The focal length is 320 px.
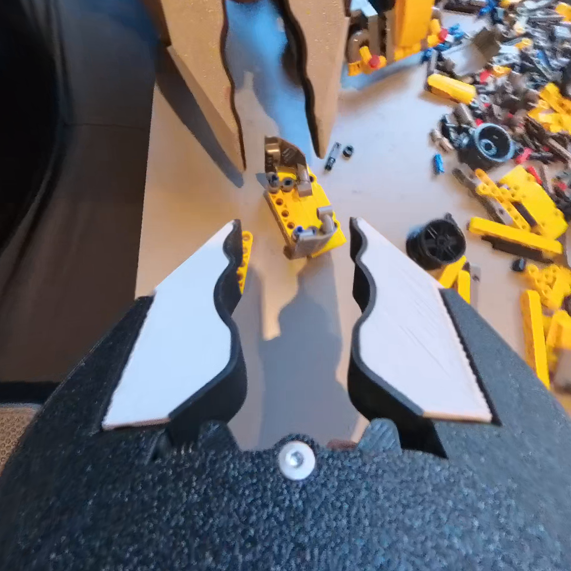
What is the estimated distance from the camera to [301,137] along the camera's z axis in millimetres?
212

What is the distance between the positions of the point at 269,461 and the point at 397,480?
2.0 centimetres

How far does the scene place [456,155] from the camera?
228 mm

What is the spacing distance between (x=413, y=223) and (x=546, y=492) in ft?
0.606

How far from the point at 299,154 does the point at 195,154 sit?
0.076 meters

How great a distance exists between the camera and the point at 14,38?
0.233m

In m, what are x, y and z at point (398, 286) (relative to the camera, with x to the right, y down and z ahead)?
(0.034, 0.000, 0.095)

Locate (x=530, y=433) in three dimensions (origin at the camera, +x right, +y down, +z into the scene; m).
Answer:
(0.046, 0.027, 0.060)

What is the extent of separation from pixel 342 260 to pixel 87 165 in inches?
9.23

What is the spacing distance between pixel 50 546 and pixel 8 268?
0.892 feet

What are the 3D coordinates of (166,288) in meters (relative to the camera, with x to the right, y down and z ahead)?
(-0.035, 0.000, 0.096)

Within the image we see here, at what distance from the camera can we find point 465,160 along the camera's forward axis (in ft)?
0.730

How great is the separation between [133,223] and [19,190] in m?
0.080

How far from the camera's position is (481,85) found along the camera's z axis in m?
0.236

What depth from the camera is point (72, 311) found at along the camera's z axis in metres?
0.257

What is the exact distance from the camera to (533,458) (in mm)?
57

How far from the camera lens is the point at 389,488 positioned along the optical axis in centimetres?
5.1

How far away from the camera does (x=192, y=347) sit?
0.079 meters
